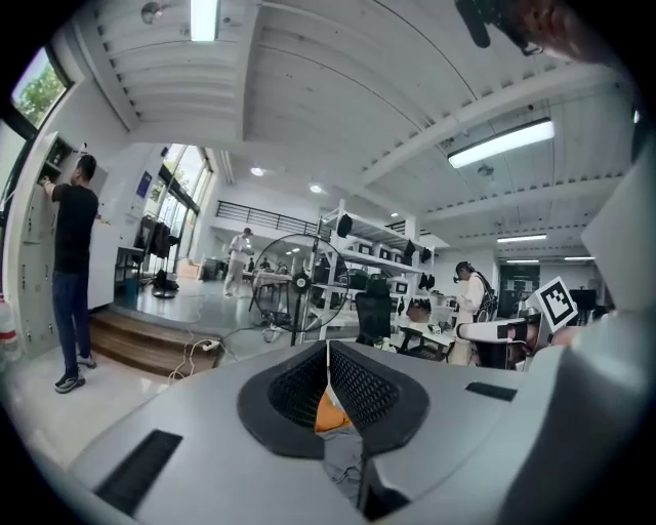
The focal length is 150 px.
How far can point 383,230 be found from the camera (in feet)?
6.298

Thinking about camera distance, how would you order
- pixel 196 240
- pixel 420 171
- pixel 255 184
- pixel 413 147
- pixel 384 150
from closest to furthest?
pixel 413 147 → pixel 384 150 → pixel 420 171 → pixel 196 240 → pixel 255 184

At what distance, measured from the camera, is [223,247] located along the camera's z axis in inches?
271.02

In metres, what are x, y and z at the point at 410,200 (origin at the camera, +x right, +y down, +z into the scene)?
(1.693, -1.300, 2.823)

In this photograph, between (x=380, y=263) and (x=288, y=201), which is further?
(x=288, y=201)

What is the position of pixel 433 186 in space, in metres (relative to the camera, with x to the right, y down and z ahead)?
(1.811, -1.340, 2.201)

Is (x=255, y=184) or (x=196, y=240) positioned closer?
(x=196, y=240)

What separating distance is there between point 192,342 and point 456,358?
9.547 ft

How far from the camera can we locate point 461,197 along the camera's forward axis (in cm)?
222.4

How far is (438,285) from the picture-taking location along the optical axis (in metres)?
5.030

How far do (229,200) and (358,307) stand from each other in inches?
302.56

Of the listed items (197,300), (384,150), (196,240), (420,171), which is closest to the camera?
(384,150)

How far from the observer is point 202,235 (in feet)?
17.161

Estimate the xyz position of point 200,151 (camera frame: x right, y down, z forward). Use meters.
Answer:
(-4.403, -3.907, 3.736)

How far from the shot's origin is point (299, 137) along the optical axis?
1734 millimetres

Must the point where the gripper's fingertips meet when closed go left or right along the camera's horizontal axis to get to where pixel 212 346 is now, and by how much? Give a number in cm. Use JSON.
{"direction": "left", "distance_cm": 120.9}

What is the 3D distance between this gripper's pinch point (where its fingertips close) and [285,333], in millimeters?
2139

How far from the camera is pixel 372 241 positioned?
247.4 centimetres

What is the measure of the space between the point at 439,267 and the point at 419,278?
12.503ft

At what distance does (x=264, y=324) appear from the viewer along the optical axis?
206.3cm

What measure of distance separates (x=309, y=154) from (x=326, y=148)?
0.306 metres

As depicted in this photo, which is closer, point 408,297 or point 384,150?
point 384,150

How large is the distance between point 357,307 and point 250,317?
5.567 feet

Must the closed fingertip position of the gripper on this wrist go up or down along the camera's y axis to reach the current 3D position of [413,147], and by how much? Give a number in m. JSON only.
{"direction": "up", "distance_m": 1.413}

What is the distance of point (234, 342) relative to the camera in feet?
5.392

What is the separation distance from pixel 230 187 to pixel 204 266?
4.013 meters

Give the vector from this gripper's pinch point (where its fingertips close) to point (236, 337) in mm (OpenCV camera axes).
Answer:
(-1152, 875, 1561)
